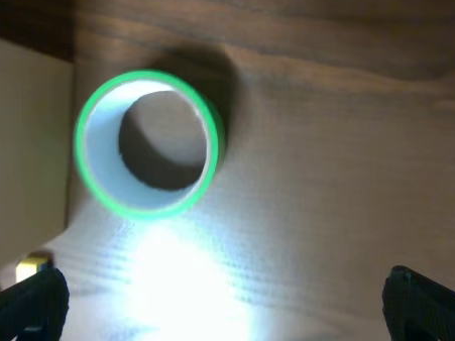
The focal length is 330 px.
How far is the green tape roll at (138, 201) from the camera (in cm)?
20.1
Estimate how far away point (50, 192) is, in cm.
23.5
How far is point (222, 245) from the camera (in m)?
0.252
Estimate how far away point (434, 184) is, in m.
0.227
